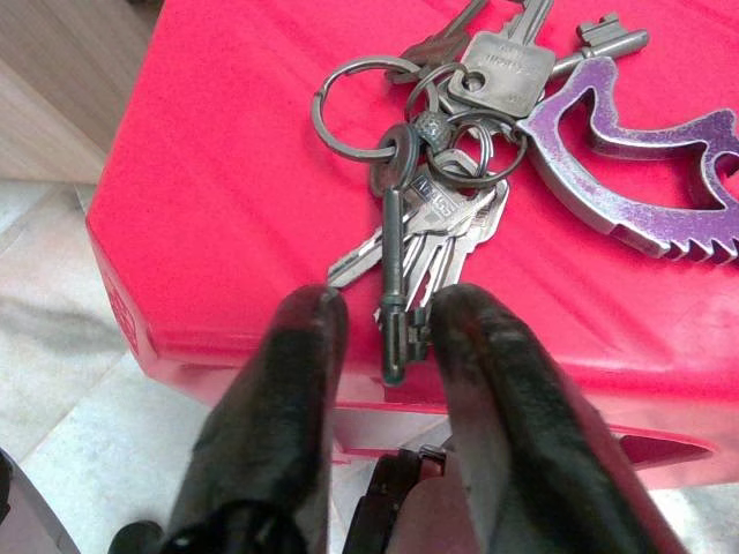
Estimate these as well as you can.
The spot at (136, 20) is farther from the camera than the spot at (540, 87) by 40.3 cm.
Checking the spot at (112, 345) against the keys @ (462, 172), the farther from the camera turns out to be the spot at (112, 345).
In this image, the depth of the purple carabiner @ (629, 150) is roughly 10.7 cm.
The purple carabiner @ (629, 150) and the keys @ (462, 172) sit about 3.9 cm from each other.
